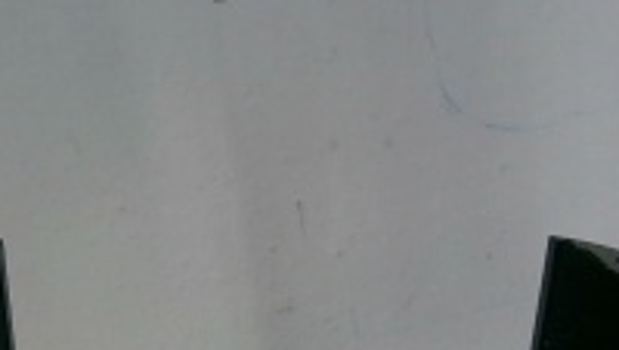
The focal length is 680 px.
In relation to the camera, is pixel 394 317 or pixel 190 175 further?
pixel 394 317

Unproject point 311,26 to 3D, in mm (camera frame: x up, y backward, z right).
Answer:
(56, -265, -1)

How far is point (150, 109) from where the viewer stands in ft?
0.843

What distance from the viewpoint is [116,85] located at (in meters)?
0.253

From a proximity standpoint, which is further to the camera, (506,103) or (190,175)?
(506,103)

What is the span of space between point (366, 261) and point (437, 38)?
9.2 cm

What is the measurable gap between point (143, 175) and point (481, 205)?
138 millimetres

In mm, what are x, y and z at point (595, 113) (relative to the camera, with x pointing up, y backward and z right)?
(24, -294, 113)

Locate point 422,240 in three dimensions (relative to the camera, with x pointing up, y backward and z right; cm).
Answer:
(-2.7, -28.8, 4.5)

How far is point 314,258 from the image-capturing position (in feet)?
0.919

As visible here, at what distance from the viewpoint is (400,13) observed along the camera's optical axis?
0.271m

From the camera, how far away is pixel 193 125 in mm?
261

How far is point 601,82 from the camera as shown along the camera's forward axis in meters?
0.292

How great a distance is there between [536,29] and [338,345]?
14.8cm

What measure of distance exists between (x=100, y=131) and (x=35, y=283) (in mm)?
68

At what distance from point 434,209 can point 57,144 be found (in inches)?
6.07

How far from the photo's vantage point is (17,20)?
242 mm

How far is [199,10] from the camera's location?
0.255 meters

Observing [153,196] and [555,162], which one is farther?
[555,162]

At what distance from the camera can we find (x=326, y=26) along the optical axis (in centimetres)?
26.6

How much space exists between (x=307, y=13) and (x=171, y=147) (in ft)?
0.237
